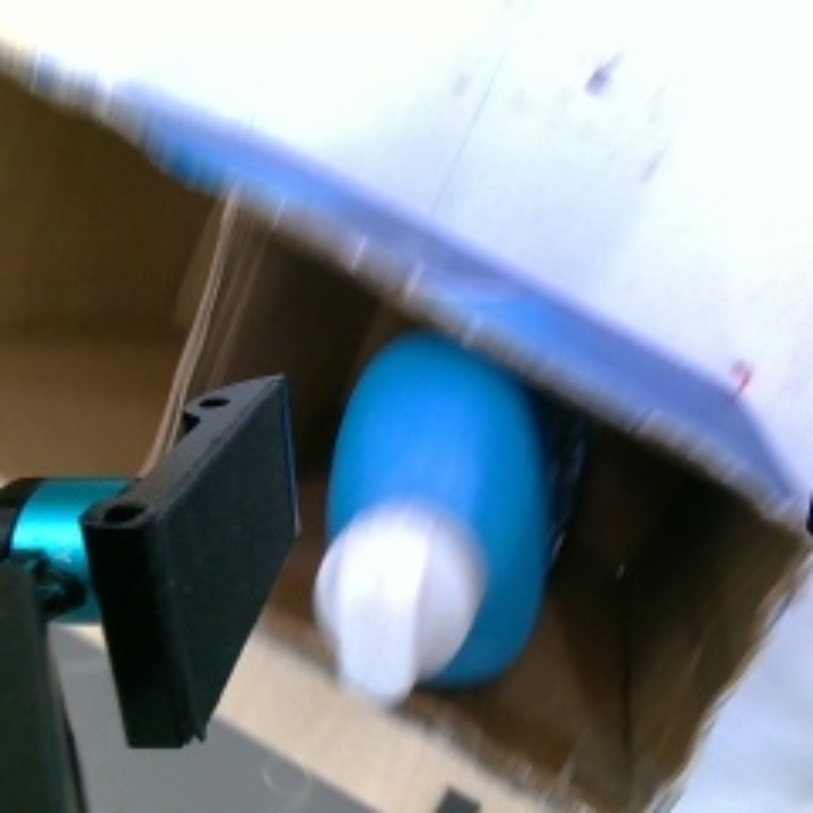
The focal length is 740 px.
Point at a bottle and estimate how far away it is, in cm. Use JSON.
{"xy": [448, 465], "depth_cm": 15.2}
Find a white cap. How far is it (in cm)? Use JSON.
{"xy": [404, 570], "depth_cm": 12.7}
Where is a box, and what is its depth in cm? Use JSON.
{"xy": [103, 259], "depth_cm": 29.0}
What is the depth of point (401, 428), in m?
0.158
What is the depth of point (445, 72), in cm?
31.1
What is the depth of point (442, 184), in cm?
32.0
